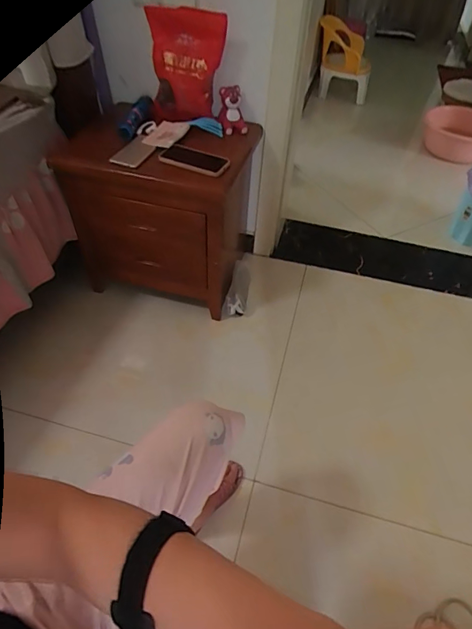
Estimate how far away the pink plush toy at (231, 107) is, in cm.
111.5
